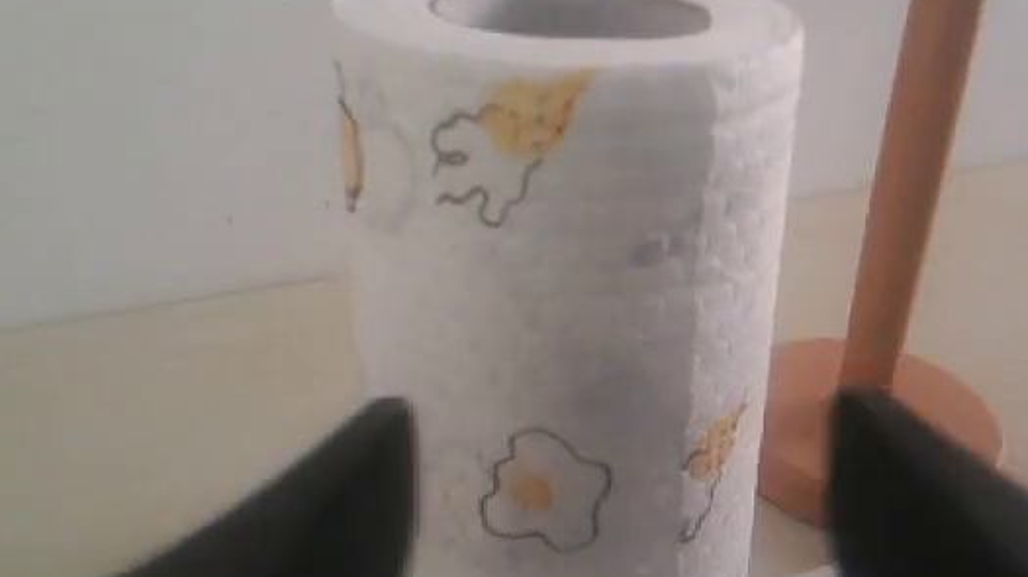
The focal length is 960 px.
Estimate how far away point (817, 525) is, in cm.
39.6
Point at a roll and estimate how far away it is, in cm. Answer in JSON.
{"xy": [570, 212], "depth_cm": 14.2}
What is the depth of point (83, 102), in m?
0.48
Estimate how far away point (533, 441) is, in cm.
15.7
